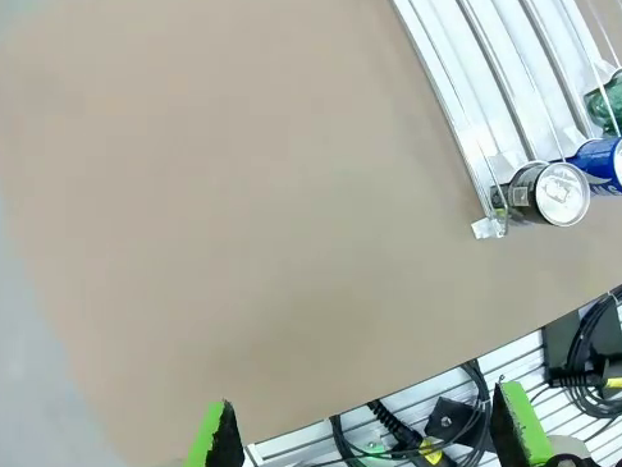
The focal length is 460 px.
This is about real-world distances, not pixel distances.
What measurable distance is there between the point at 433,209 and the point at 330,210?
0.344ft

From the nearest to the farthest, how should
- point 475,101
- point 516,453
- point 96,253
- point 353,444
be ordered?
point 516,453, point 475,101, point 96,253, point 353,444

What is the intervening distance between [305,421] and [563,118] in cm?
44.1

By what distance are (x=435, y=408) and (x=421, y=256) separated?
28.7 centimetres

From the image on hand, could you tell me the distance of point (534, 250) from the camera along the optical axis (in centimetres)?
46.2

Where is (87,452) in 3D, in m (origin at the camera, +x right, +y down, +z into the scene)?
(-0.643, 0.608, 1.109)

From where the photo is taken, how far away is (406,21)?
44.3cm

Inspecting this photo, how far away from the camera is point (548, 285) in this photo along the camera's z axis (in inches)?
18.25

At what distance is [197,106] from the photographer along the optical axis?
46.4 centimetres

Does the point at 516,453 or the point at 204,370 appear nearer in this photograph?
the point at 516,453

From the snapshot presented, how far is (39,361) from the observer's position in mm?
1080

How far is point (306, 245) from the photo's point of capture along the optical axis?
0.471 metres

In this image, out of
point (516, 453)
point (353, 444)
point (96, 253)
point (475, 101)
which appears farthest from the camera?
point (353, 444)

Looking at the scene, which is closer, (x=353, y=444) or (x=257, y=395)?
(x=257, y=395)

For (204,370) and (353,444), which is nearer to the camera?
(204,370)

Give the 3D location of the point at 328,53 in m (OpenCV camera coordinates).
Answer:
(0.017, -0.187, 0.455)

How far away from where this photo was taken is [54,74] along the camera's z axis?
467 mm

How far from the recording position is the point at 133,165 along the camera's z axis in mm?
471

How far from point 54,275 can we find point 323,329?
0.317m

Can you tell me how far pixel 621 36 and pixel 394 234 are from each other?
1.249 feet

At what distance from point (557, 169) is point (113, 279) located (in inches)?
17.82

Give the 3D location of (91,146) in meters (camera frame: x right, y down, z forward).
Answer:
(-0.243, -0.099, 0.471)

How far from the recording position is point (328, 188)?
0.466 metres
